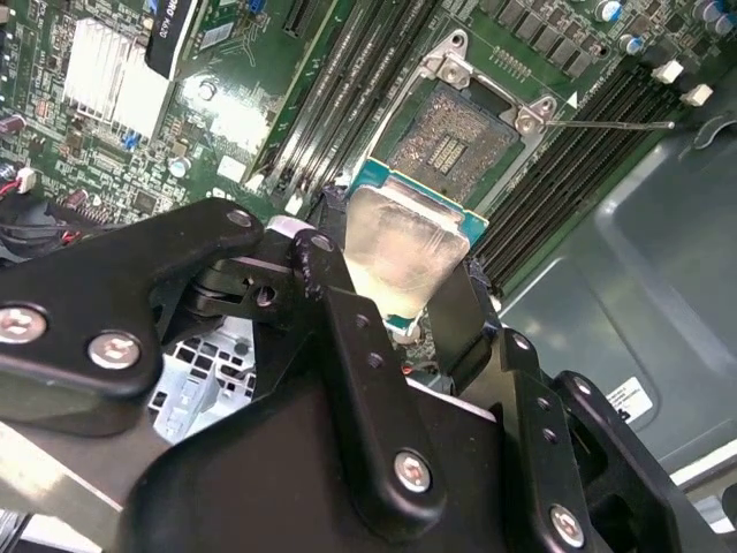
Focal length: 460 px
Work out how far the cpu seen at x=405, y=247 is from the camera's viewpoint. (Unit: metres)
0.146
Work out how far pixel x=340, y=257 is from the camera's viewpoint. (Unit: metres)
0.111
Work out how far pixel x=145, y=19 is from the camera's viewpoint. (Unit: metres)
0.207
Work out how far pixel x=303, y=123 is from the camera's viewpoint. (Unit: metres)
0.232
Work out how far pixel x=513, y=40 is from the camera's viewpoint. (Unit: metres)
0.210
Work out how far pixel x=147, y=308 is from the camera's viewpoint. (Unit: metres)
0.070
